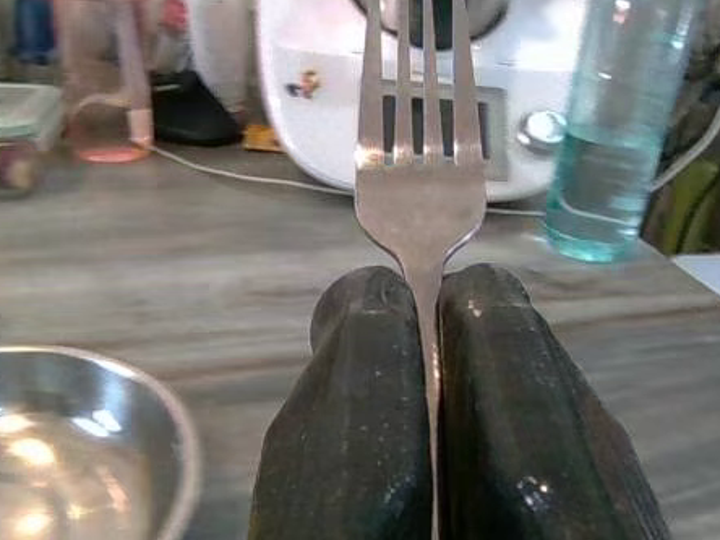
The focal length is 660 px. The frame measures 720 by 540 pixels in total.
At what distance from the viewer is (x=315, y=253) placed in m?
0.449

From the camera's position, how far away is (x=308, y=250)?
45.4 centimetres

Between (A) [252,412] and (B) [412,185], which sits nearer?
(B) [412,185]

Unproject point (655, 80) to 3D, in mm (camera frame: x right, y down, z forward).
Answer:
(191, -123, 421)

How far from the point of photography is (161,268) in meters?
0.412

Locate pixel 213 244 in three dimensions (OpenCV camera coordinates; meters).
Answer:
(-0.101, -0.018, 0.450)

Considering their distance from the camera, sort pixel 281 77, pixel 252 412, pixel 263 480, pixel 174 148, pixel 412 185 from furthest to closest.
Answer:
1. pixel 174 148
2. pixel 281 77
3. pixel 252 412
4. pixel 412 185
5. pixel 263 480

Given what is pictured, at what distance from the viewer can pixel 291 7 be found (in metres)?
0.551

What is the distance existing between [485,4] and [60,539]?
0.504 m

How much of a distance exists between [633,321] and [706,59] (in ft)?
1.451

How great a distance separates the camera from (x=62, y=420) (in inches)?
9.92

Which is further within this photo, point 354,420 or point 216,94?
point 216,94

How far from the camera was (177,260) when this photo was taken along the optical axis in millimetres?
425

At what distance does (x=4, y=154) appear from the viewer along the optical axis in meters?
0.479

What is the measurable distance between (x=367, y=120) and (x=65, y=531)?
0.585 ft

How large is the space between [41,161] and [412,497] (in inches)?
20.95

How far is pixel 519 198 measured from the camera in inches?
20.73

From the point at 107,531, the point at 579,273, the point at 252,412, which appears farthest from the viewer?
the point at 579,273

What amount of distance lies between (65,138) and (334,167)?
0.260m

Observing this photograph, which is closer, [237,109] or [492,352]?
[492,352]

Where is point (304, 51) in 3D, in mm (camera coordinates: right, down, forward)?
(-47, -181, 540)

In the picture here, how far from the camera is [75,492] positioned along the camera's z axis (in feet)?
0.763

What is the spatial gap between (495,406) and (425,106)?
7.9 cm
